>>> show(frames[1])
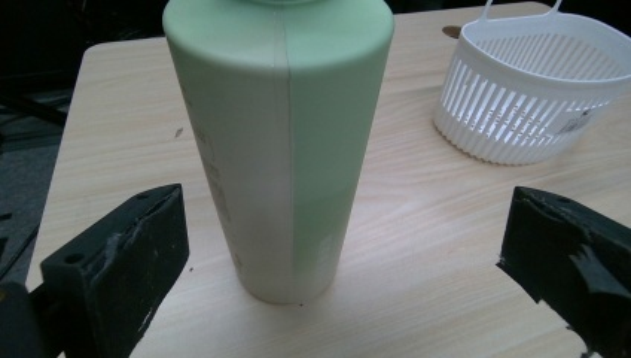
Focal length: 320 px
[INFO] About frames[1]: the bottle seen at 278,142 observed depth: 0.109 m.
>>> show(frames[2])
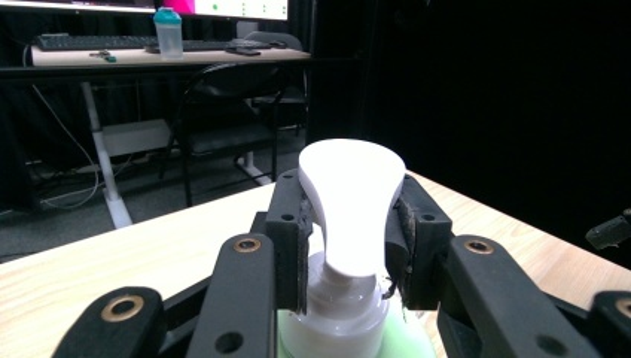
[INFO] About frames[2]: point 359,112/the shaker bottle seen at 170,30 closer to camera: The shaker bottle seen at 170,30.
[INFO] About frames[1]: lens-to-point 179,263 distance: 0.087 m.
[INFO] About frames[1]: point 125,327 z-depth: 0.065 m.
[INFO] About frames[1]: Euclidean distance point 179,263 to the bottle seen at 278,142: 0.048 m.
